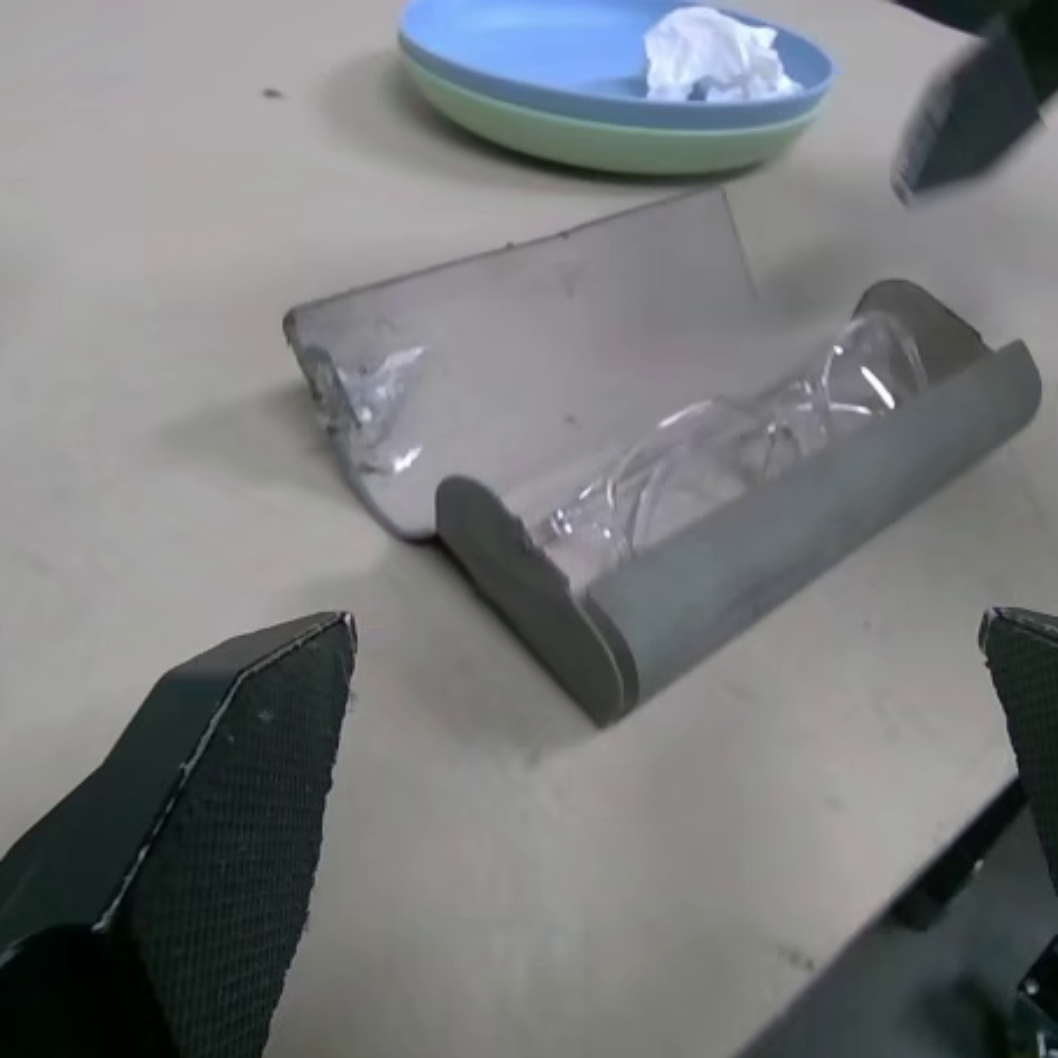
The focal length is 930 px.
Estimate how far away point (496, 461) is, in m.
0.220
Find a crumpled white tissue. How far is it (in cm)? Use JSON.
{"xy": [711, 47], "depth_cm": 38.1}
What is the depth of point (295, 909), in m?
0.085
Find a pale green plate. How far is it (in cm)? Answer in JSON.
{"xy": [613, 145], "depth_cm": 34.3}
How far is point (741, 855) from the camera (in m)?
0.157
